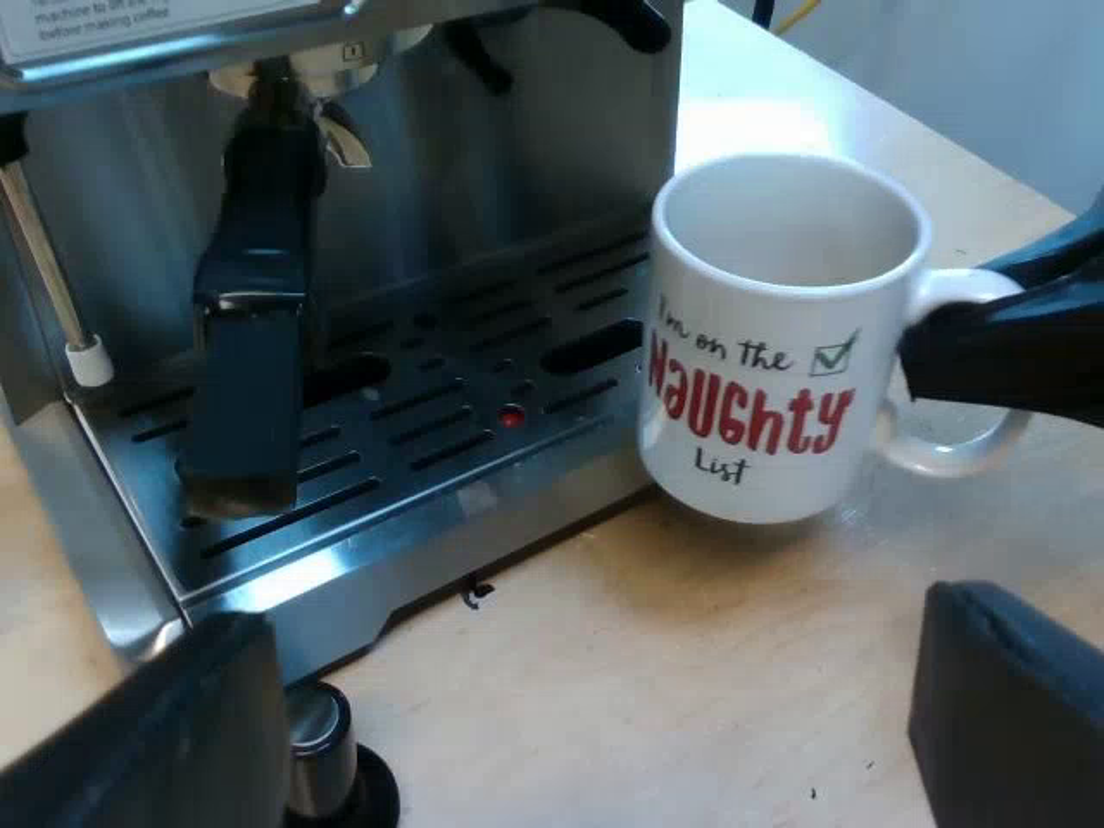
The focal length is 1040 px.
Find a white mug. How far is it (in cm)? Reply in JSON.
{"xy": [761, 375], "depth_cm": 30.2}
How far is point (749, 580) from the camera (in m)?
0.43
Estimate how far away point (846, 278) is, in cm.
34.8
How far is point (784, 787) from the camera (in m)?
0.37
